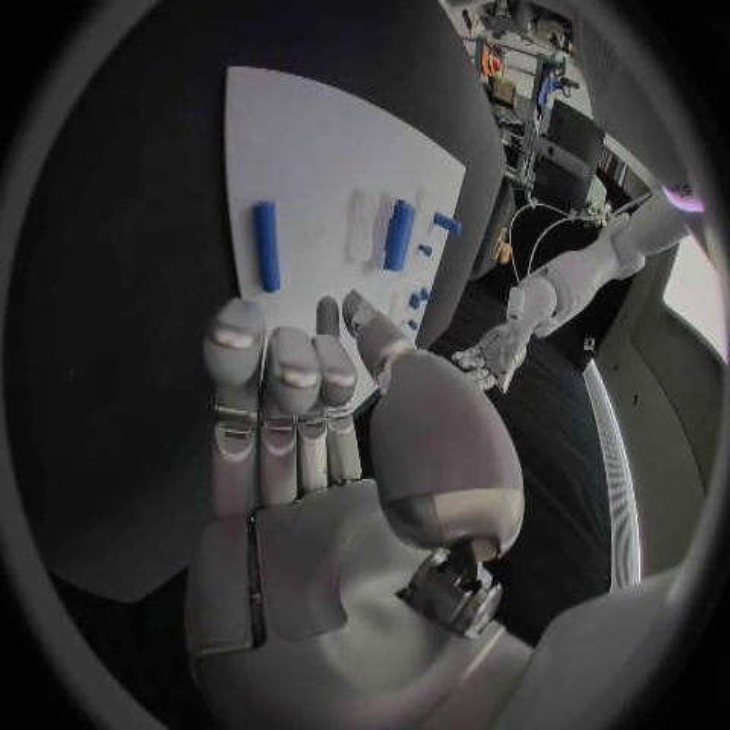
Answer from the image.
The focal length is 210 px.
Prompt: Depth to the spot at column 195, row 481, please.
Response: Somewhere near 6.7 in.

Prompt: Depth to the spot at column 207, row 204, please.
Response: Somewhere near 3.4 in.

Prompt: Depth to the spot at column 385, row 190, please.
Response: Somewhere near 7.1 in.

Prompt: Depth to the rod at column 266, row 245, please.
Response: Somewhere near 4.5 in.

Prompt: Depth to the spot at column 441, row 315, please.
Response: Somewhere near 24.5 in.

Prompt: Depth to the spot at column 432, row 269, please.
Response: Somewhere near 14.6 in.

